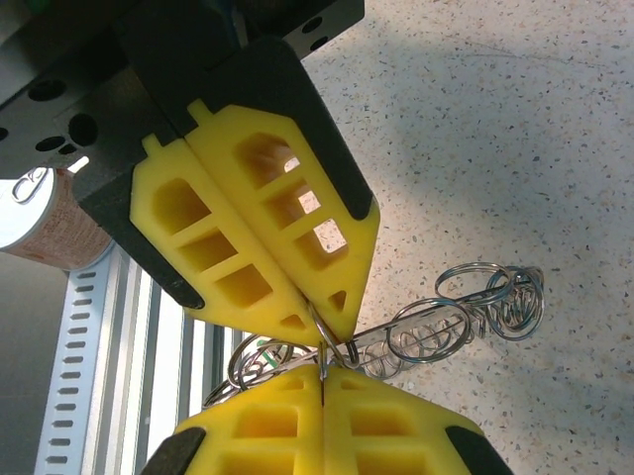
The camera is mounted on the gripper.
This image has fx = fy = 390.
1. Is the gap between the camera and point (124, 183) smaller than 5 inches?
yes
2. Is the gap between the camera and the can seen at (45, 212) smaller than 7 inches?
no
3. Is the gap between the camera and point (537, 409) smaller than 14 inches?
yes
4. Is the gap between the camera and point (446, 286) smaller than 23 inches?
yes
